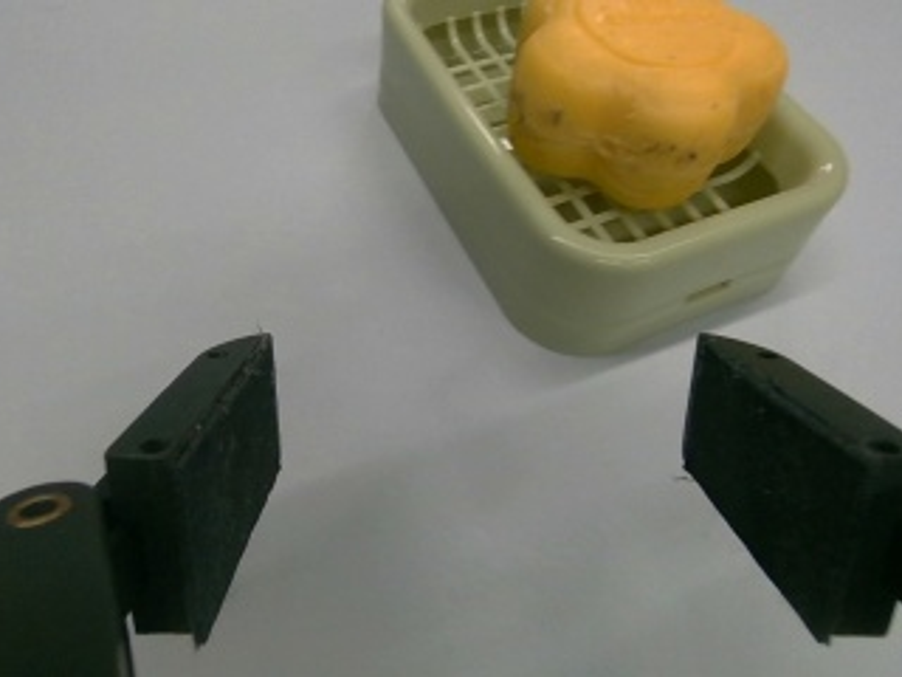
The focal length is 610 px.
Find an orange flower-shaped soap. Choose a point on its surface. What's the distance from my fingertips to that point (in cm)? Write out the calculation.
Where the fingertips would meet: at (469, 379), depth ~ 11.4 cm
Orange flower-shaped soap: at (646, 77), depth ~ 12.9 cm
Forward = object depth - fingertip depth = 12.9 - 11.4 = 1.5 cm
Right of the fingertips ~ 3.9 cm
Down from the fingertips ~ -6.3 cm
Total distance = sqrt(forward**2 + right**2 + down**2) = sqrt(1.5**2 + 3.9**2 + (-6.3)**2) = 7.6 cm
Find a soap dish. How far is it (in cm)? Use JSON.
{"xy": [601, 272], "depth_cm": 12.8}
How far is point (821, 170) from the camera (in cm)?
14.4
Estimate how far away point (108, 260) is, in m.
0.162
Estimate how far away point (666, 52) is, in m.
0.132
